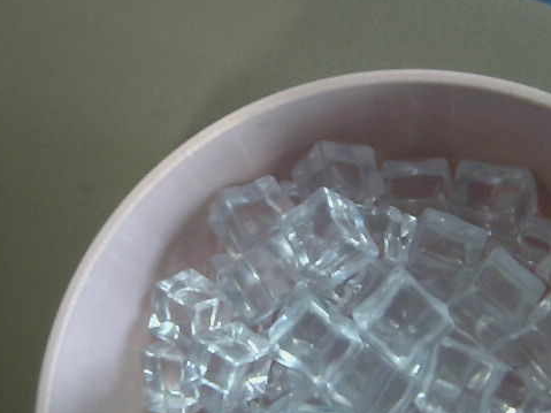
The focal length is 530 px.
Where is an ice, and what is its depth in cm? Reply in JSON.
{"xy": [400, 316], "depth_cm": 17.7}
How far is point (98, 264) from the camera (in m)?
0.149
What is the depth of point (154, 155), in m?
0.246
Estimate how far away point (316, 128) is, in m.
0.171
